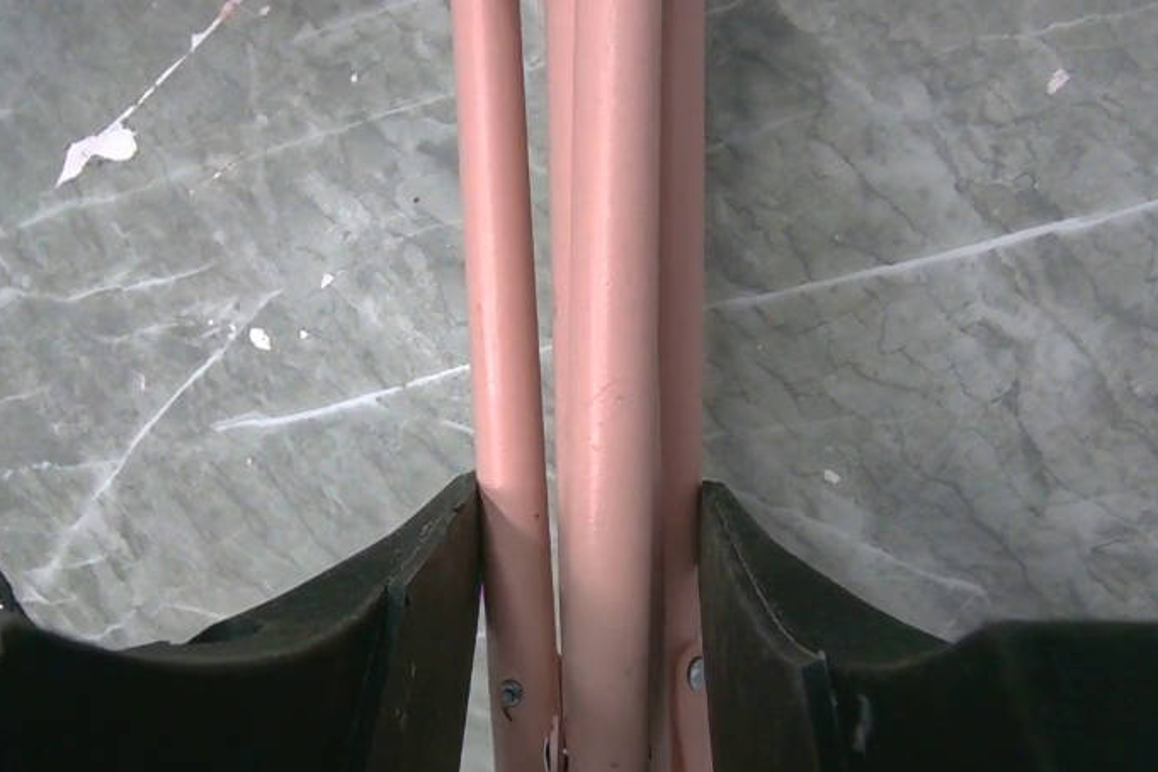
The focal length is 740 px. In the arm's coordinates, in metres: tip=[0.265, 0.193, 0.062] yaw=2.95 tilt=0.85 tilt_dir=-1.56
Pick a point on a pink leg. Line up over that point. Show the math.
Pink leg: pixel (514, 684)
Where the gripper would land: (592, 497)
Error right in the picture ≈ -0.008 m
Error up in the picture ≈ -0.029 m
Picture right, in the arm's axes = (cos(yaw), sin(yaw)) = (cos(2.95), sin(2.95)) = (-0.982, 0.190)
Picture up, in the arm's axes = (-sin(yaw), cos(yaw)) = (-0.190, -0.982)
Move = error right × picture right + error up × picture up = -0.008 × (-0.982, 0.190) + (-0.029) × (-0.190, -0.982) = (0.013, 0.027) m
Target = tip + move = (0.265, 0.193) + (0.013, 0.027) = (0.278, 0.220) m
Length of the move = √(0.013² + 0.027²) = 0.030 m
Lined up before moving (within 0.02 m)? 0.030 ≥ 0.02, so no
